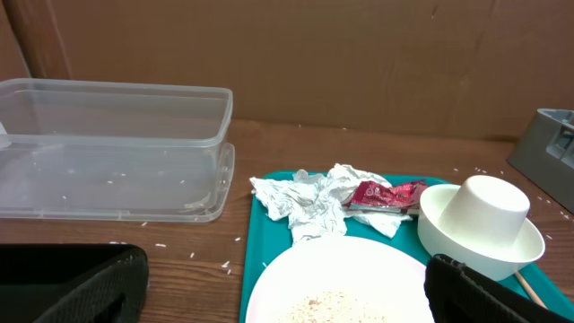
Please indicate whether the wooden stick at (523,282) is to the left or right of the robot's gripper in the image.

right

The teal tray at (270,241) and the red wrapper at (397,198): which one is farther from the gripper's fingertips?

red wrapper

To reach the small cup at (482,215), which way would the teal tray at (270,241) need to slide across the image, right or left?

right

